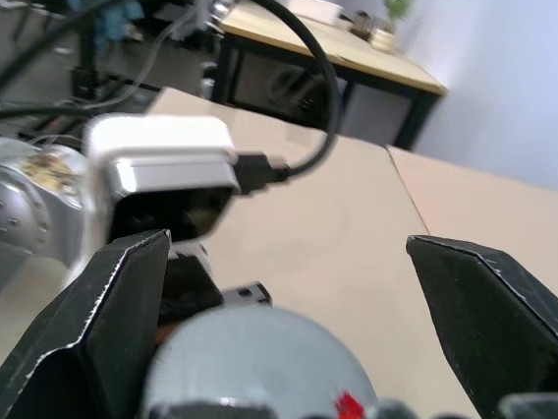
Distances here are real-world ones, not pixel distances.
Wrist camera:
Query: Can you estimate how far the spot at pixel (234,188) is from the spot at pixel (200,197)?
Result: About 1.2 cm, straight-line.
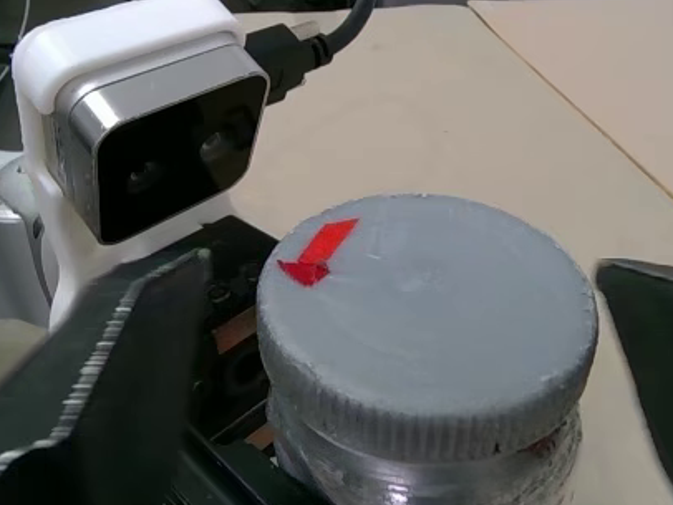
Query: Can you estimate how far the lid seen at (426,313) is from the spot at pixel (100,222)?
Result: About 7.9 cm, straight-line.
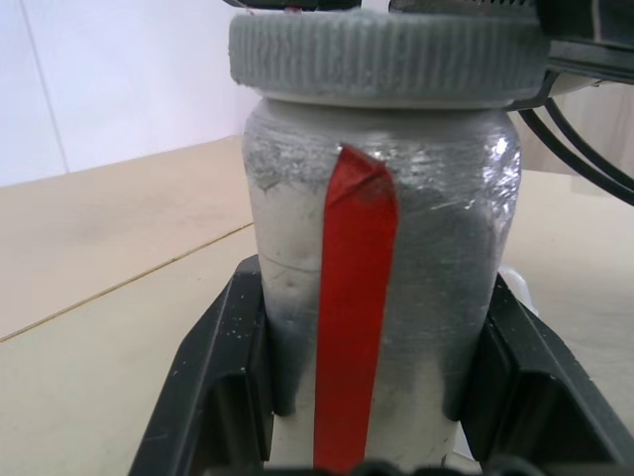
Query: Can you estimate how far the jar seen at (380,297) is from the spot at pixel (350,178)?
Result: About 1.8 cm, straight-line.
